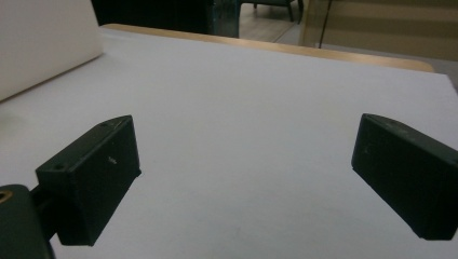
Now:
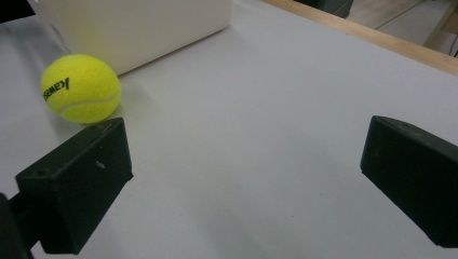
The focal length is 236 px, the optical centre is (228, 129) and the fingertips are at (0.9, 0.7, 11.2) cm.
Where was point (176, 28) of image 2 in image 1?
[43, 58]
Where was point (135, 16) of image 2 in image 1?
out of view
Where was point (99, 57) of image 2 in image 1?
out of view
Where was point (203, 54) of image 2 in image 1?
[79, 77]
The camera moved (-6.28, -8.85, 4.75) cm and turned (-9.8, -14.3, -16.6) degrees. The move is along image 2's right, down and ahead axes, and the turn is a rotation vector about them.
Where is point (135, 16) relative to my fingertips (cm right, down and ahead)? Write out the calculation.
Same point in image 1: out of view, so can't triangulate
Depth by eye ~ 26.4 cm
Right of the camera = (x - centre x) * depth / focal length = (135 - 228) * 26.4 / 236 = -10.4 cm
Down from the camera = (y - centre y) * depth / focal length = (16 - 129) * 26.4 / 236 = -12.6 cm
From the fingertips = (right, down, depth) - fingertips = (-10.4, -12.6, 26.4) - (0.9, 0.7, 11.2) = (-11.3, -13.3, 15.2) cm
Between the fingers? no
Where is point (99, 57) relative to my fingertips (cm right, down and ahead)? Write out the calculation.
Same point in image 1: out of view, so can't triangulate
Depth by eye ~ 26.6 cm
Right of the camera ~ -14.7 cm
Down from the camera ~ -8.2 cm
From the fingertips = (right, down, depth) - fingertips = (-14.7, -8.2, 26.6) - (0.9, 0.7, 11.2) = (-15.6, -8.9, 15.4) cm
Between the fingers? no
